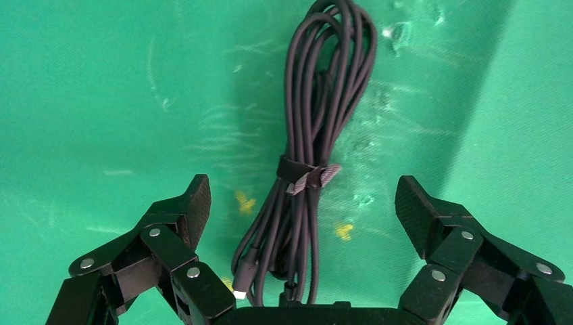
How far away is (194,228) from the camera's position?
12.9 centimetres

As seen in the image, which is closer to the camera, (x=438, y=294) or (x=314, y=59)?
(x=438, y=294)

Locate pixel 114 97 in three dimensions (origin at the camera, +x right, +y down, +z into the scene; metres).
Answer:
(-0.105, -0.041, 0.178)

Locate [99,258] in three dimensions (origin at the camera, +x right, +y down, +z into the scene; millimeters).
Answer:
(-60, 30, 94)

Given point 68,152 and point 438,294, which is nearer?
point 438,294

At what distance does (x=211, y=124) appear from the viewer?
0.177 m

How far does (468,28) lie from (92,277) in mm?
196

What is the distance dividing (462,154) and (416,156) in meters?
0.026

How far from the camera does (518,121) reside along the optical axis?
0.161m

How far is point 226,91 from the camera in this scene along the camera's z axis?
0.172 meters

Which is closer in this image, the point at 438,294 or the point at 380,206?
the point at 438,294

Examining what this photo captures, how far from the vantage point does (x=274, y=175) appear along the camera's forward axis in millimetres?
181

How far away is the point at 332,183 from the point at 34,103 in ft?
0.630

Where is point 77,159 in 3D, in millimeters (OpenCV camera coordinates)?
(-136, -4, 189)

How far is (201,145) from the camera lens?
0.591 feet

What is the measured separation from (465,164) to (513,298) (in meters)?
0.091

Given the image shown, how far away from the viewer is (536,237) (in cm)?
17.6

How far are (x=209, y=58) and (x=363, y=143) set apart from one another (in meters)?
0.101

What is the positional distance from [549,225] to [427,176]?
0.079 m

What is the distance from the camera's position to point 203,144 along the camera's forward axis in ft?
0.591

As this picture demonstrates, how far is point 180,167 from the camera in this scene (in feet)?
0.606
